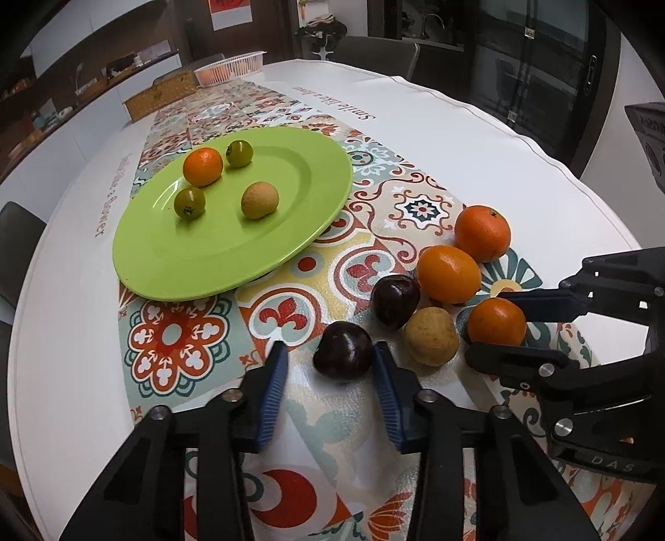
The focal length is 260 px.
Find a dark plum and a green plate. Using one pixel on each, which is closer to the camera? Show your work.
Dark plum: at (342, 352), depth ≈ 11.0 cm
Green plate: at (174, 266), depth ≈ 15.3 cm
Depths: 11.0 < 15.3
Closer to the camera: dark plum
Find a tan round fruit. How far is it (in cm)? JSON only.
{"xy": [431, 336], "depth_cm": 10.6}
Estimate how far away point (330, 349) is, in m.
0.110
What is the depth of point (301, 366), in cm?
12.7
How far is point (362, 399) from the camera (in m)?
0.115
